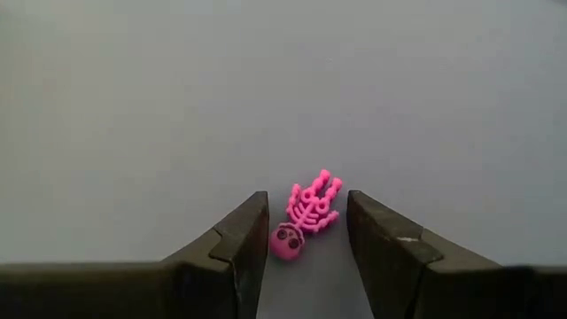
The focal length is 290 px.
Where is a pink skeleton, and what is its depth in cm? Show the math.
Position in the image: (310, 215)
Endpoints: (289, 259), (328, 171)
Size in the image = √((328 - 289)² + (259 - 171)²) = 96 px
True size ≈ 3.5 cm
Distance from the camera = focal length · true size / size in the image = 290 · 3.5 / 96 = 10.6 cm
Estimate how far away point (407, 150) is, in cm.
12.1
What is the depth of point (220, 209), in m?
0.11
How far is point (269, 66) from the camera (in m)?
0.14
